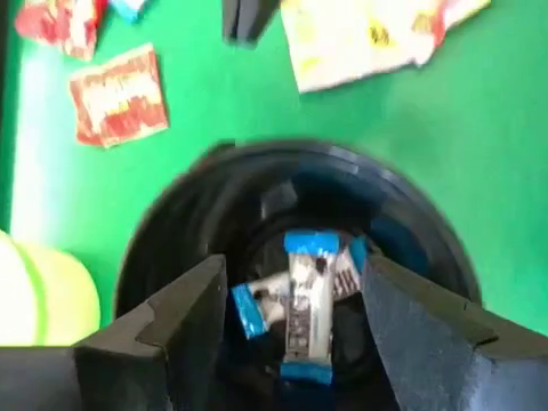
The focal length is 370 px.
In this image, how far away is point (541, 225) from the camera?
0.223m

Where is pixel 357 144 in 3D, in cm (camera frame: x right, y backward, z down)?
(5.7, -25.5, -4.2)

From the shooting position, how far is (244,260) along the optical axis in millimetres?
248

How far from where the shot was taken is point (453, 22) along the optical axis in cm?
24.8

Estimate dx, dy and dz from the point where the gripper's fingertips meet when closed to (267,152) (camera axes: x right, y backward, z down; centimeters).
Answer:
(-1.0, -4.3, -4.2)

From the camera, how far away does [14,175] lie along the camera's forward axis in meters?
0.323

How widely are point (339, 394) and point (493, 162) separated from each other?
6.71 inches

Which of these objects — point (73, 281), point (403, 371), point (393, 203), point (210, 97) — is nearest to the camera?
point (403, 371)

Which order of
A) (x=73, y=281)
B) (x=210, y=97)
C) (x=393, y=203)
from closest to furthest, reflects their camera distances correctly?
(x=393, y=203), (x=73, y=281), (x=210, y=97)

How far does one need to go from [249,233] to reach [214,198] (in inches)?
2.38

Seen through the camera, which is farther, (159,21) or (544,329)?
(159,21)

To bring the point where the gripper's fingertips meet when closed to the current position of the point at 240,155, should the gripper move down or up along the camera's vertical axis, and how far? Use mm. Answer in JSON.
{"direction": "up", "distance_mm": 41}

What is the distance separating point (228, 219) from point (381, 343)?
128 mm

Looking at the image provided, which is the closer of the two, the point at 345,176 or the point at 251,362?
the point at 345,176

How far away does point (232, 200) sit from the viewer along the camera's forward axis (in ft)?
0.627

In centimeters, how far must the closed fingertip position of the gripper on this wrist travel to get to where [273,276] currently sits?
13.8

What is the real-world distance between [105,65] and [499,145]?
308mm

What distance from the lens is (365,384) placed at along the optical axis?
0.700 ft

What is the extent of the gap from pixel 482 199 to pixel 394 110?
80mm

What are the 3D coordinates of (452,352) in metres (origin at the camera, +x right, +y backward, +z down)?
(0.031, -0.064, 0.026)

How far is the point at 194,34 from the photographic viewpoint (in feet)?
0.989

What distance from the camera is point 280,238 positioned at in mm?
250

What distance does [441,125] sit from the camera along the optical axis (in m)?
0.243

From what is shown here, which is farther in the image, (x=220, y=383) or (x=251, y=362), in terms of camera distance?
(x=251, y=362)

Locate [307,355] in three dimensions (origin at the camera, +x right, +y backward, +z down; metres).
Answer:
(0.021, -0.228, 0.093)

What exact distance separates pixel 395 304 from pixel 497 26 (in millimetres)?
242

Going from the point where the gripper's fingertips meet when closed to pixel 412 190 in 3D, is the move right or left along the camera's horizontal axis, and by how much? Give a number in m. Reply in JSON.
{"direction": "right", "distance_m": 0.044}
